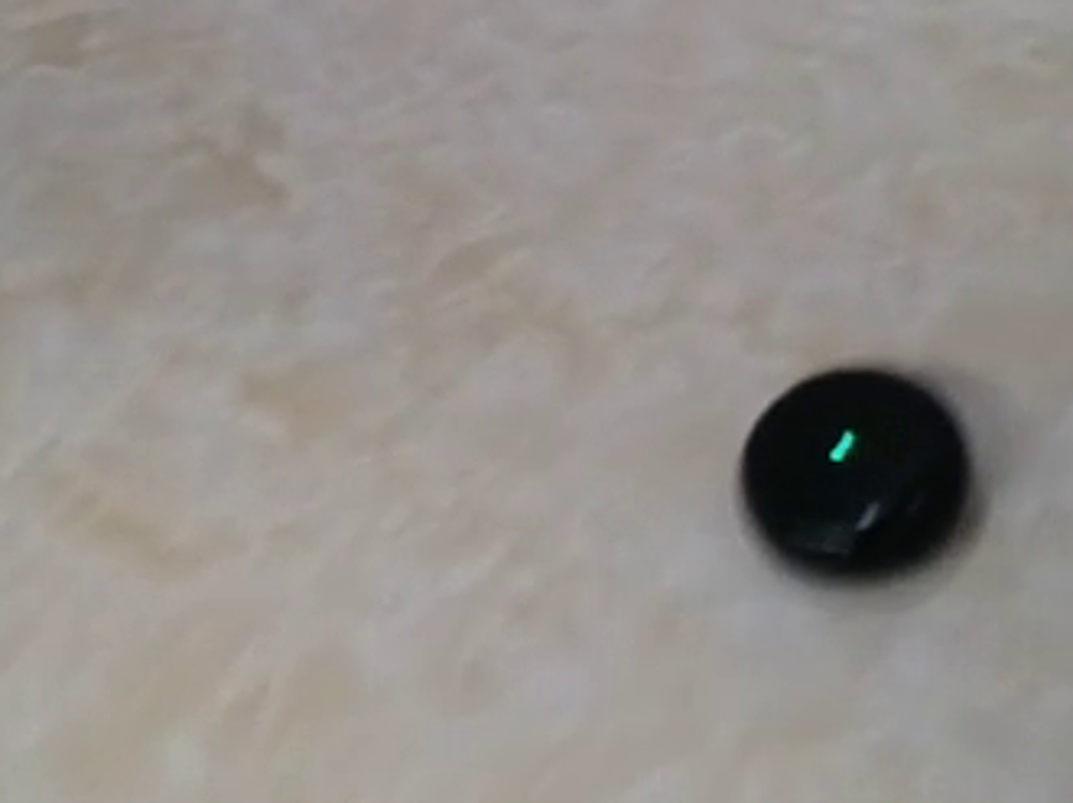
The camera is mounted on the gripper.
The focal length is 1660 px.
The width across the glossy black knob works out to 0.048 m.
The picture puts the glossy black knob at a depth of 0.338 m.
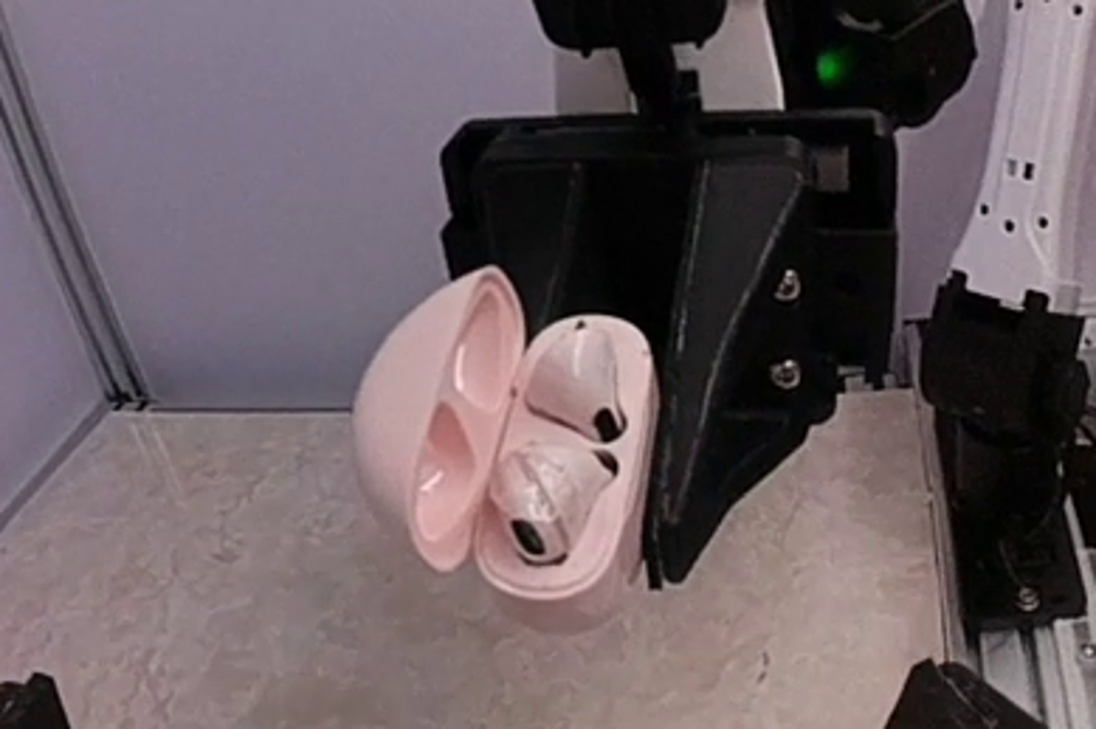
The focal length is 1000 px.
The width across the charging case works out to 0.044 m.
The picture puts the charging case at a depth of 0.136 m.
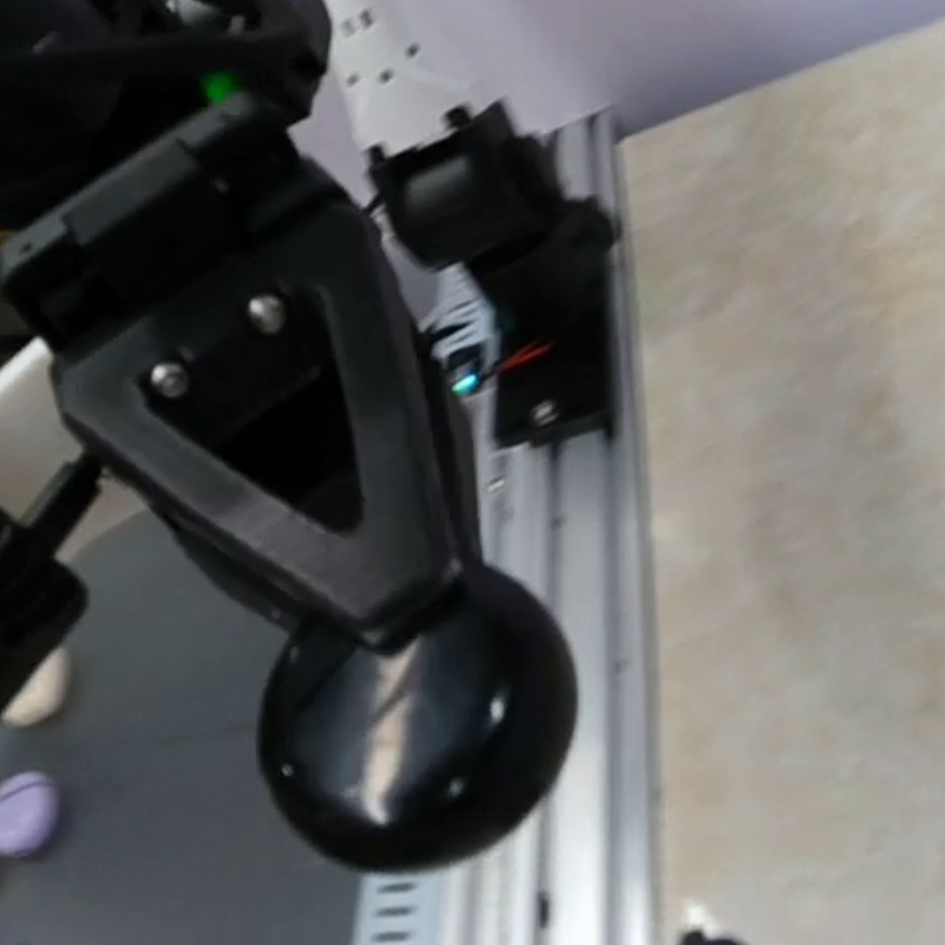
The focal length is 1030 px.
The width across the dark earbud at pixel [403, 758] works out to 0.029 m.
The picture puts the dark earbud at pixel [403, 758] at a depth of 0.133 m.
